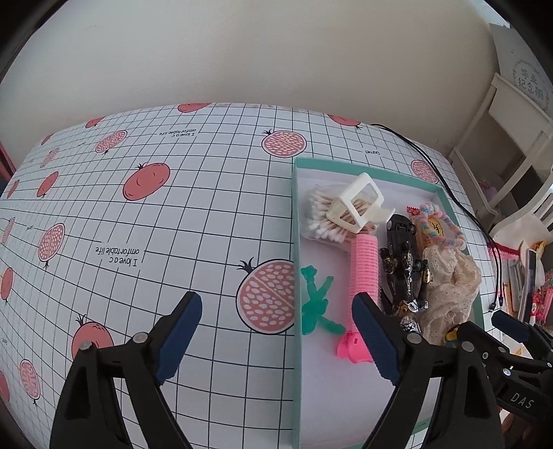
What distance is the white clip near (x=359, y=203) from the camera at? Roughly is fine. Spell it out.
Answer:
eighteen centimetres
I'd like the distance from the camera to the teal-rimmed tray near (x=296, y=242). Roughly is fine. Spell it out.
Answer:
eighteen centimetres
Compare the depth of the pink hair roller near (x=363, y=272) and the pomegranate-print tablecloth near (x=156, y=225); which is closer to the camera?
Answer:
the pink hair roller
